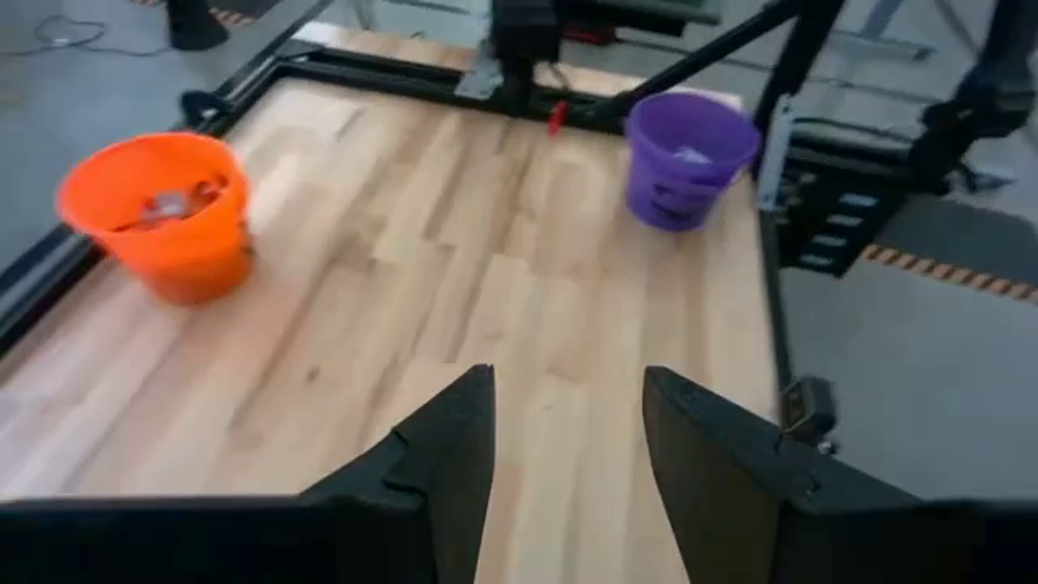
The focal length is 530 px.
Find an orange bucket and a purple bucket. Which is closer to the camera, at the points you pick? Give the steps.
Orange bucket: at (185, 252), depth ~ 47.6 cm
Purple bucket: at (693, 138), depth ~ 67.6 cm
Compare the depths: 47.6 < 67.6
Closer: orange bucket
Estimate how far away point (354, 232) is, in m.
0.617
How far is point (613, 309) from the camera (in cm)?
57.7
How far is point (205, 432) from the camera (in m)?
0.454
